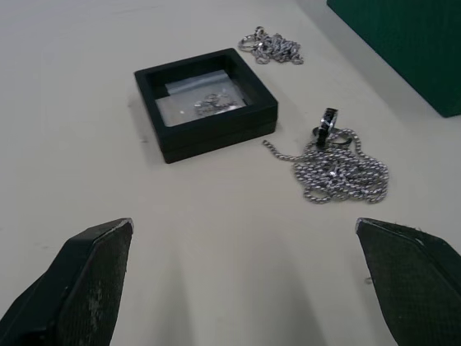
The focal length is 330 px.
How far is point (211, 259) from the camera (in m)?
0.14
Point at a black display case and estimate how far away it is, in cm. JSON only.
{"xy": [253, 119], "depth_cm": 17.5}
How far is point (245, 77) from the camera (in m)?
0.20
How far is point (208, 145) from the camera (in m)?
0.18
